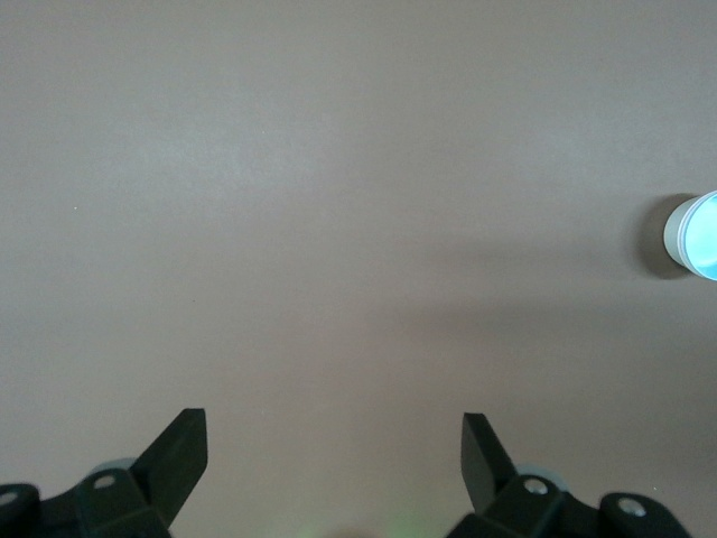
Question: is pixel (638, 281) closer than 100 cm to the camera
(yes/no)
Answer: Yes

Question: Taking 33 cm as the threshold, is pixel (266, 209) beyond it from the camera? (yes/no)
Answer: Yes

Question: please estimate depth for pixel (257, 50)
Answer: 56.8 cm

Question: Report the point-to-point distance between pixel (257, 50) and pixel (359, 148).
Answer: 18.4 cm

Question: Depth to pixel (174, 176), please.
Answer: 59.4 cm

Question: Measure the straight-line distance from pixel (174, 176) to pixel (525, 184).
Answer: 48.3 cm

Question: What's the 3D distance pixel (638, 281) to pixel (266, 209)?
Answer: 53.5 cm

